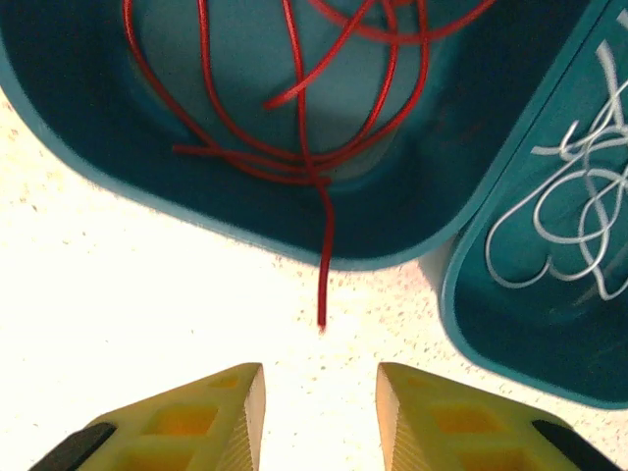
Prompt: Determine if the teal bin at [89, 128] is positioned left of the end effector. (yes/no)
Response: yes

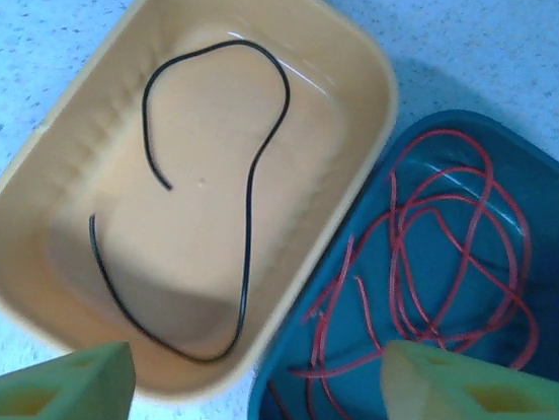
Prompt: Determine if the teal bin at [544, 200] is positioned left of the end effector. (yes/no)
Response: no

